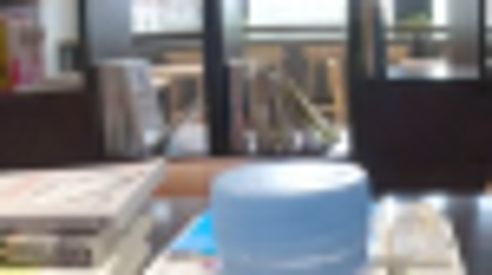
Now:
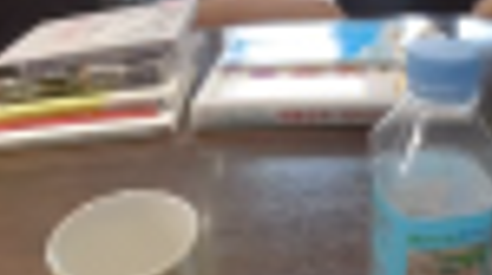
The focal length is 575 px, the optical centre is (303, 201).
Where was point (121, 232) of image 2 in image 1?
out of view
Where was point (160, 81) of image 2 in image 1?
[93, 263]
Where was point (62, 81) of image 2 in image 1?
out of view
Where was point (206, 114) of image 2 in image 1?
out of view
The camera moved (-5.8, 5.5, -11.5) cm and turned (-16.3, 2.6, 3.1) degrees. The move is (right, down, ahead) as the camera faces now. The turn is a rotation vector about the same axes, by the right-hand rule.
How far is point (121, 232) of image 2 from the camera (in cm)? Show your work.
Match in image 1: out of view, so can't triangulate
Estimated depth ~ 30.9 cm
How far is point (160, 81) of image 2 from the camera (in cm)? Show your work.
Match in image 1: (93, 263)
Lens distortion: too large to triangulate
Estimated depth ~ 58.7 cm
